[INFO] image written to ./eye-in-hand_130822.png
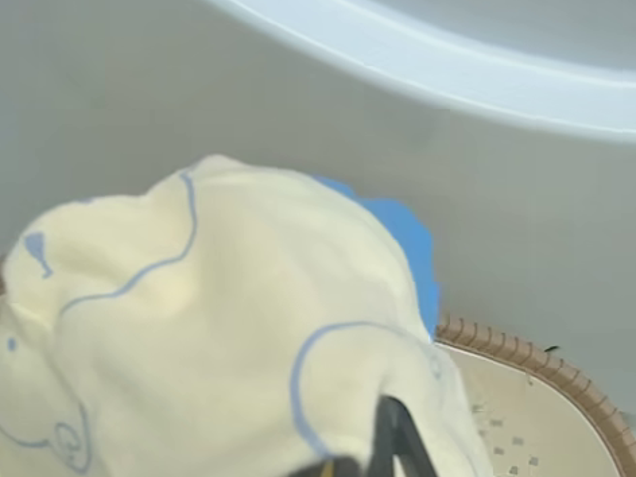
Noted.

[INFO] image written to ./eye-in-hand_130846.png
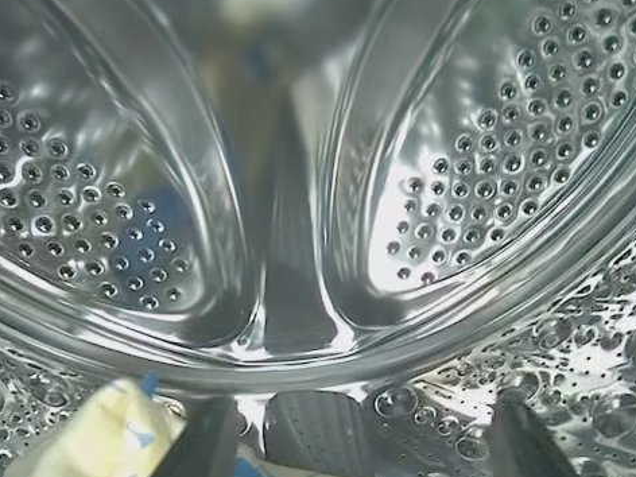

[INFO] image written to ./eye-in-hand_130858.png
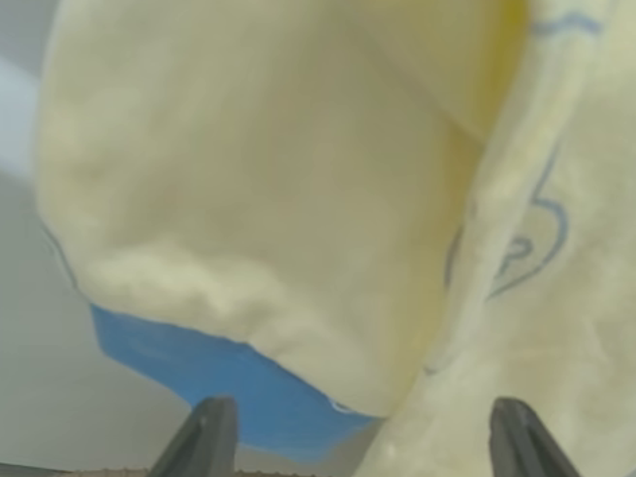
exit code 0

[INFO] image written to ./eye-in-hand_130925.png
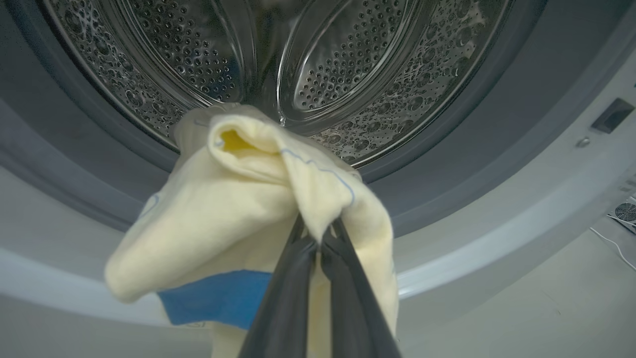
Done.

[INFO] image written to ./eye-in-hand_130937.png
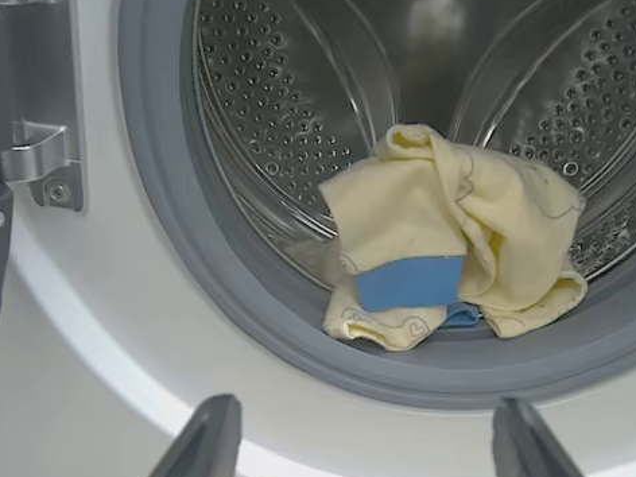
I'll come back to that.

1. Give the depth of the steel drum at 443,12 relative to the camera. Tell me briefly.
It's roughly 65.2 cm from the lens.
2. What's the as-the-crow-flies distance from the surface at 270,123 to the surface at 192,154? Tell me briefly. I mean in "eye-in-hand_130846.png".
Estimated: 4.5 cm.
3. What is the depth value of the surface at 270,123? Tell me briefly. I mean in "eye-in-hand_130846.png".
Approximately 36.9 cm.
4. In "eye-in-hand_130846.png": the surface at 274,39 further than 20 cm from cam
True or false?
true
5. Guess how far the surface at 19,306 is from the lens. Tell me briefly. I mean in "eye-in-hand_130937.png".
Roughly 36.3 cm from the viewpoint.
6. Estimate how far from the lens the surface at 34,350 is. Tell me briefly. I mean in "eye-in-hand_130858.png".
It's roughly 22.8 cm from the lens.
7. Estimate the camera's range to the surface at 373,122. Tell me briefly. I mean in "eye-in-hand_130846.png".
Somewhere near 36.3 cm.
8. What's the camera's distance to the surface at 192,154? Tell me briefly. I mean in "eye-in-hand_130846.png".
It's about 37.1 cm away.
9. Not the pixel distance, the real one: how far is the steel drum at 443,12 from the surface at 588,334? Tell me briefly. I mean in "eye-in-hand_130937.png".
About 39.5 cm.
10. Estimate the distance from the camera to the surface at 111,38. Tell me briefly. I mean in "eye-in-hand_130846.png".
35.0 cm, roughly.
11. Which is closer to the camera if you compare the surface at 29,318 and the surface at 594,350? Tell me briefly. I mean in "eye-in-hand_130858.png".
That would be the surface at 594,350.
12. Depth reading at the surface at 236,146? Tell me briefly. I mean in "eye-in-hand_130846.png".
It's about 37.1 cm away.
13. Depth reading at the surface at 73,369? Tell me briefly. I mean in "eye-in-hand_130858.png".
Somewhere near 23.4 cm.
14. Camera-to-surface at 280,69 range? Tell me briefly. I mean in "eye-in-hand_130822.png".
Roughly 22.3 cm.
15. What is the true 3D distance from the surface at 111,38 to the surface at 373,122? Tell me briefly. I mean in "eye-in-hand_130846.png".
13.5 cm or so.
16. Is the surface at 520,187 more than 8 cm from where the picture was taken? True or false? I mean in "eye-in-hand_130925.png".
true
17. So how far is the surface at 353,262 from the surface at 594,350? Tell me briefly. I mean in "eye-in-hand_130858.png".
Roughly 5.7 cm in a straight line.
